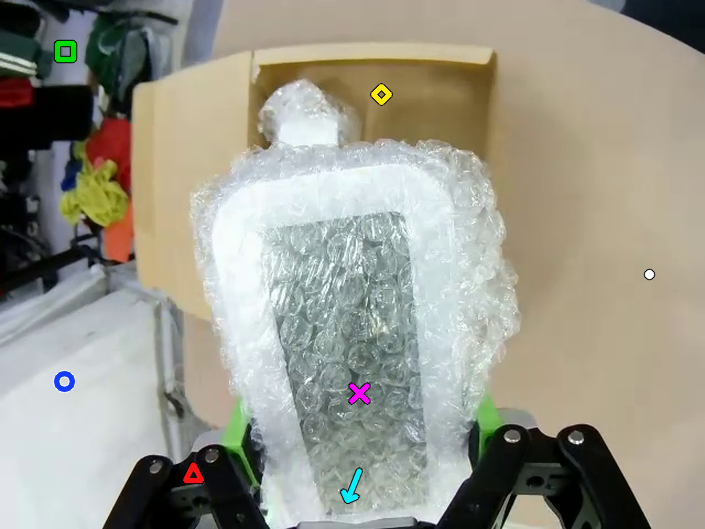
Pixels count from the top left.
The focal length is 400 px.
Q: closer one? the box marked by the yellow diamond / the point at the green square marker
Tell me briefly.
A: The nearer one is the box marked by the yellow diamond.
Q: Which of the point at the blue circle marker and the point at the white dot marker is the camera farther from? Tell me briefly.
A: The point at the blue circle marker.
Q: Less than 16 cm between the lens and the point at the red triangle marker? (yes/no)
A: Yes
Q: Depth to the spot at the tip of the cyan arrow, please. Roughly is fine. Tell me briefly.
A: Estimated at 12 cm.
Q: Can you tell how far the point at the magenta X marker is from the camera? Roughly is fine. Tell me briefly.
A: 11 cm, roughly.
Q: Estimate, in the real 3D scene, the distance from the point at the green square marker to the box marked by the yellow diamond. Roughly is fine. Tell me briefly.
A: Somewhere around 194 cm.
